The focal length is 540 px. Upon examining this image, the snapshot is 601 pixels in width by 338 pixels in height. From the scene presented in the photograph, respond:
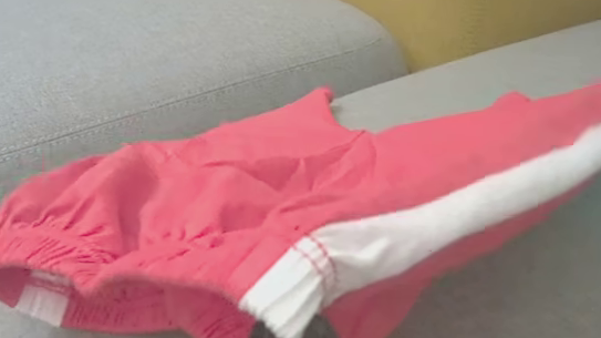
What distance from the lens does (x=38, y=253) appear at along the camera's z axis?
19.6 cm

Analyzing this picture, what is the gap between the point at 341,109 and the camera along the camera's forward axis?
416 millimetres

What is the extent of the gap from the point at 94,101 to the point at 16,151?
8.3 cm

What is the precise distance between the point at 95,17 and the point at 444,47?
1.320 ft

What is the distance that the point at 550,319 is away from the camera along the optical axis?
8.66 inches

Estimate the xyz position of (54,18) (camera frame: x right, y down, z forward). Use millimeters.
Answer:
(-269, -163, 629)

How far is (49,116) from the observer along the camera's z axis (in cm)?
49.0

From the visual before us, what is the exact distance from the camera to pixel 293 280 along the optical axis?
0.316 ft

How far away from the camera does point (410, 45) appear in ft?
2.396

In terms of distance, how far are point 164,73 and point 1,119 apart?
5.99 inches

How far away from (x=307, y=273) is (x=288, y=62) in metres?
0.512

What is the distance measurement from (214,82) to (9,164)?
20.2cm

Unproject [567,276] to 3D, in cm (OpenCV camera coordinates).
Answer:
(12.1, 4.8, 24.1)

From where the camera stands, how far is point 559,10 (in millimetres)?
698

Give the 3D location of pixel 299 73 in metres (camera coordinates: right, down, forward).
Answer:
(-0.001, -0.096, 0.595)

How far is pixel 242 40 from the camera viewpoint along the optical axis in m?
0.602

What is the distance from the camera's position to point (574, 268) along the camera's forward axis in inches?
9.64

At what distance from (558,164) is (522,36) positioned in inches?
22.64
